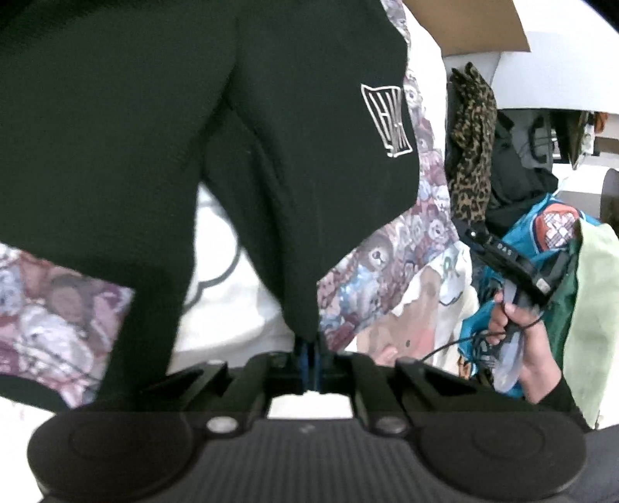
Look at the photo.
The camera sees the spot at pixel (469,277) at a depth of 515 mm.
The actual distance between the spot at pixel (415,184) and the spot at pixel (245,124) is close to 227 mm.
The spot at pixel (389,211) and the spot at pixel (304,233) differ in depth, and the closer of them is the spot at pixel (304,233).
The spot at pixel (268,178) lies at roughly 127 mm from the camera.
